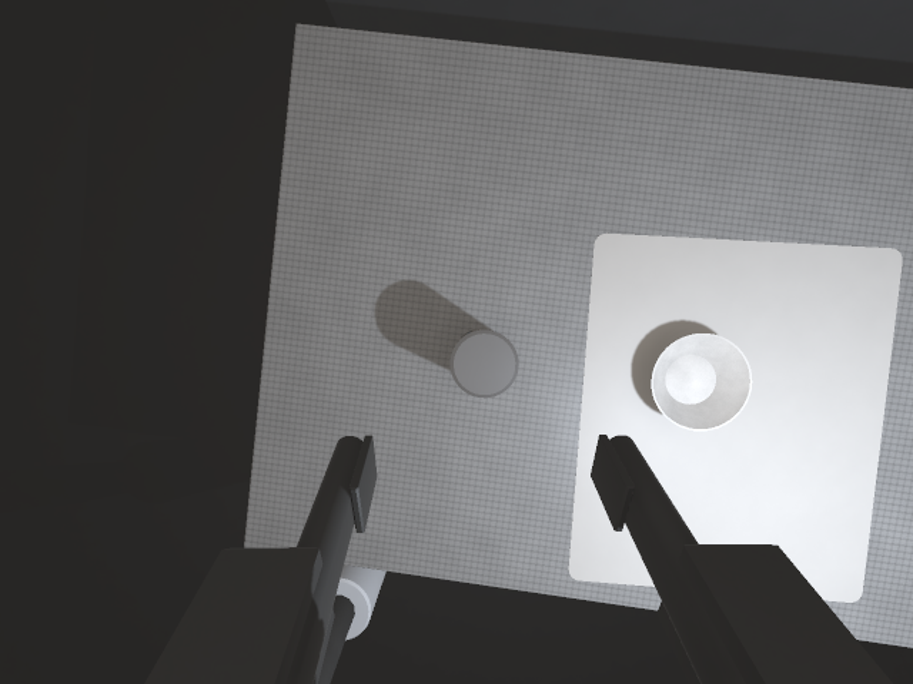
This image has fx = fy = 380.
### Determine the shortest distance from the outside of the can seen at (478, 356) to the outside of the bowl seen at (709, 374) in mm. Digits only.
177

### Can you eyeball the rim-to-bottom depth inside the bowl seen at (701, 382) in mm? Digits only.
24

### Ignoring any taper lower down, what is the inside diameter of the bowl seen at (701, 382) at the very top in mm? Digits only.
118

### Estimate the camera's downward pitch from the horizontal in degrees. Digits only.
86

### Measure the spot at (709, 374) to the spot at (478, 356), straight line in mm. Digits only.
322

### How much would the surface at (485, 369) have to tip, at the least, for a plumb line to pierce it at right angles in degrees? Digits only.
0

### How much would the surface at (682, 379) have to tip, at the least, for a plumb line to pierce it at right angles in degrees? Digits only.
0

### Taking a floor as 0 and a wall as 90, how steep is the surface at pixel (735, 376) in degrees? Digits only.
41

